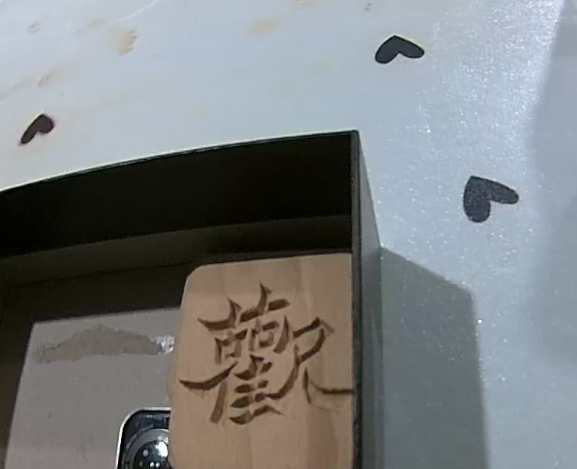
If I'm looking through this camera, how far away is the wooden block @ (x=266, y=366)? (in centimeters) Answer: 18.4
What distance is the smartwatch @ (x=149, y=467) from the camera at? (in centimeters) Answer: 19.8
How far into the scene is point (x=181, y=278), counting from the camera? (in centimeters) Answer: 25.3
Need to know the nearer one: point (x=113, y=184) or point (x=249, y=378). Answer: point (x=249, y=378)
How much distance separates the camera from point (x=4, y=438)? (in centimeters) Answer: 23.4
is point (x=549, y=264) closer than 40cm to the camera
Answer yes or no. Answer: yes
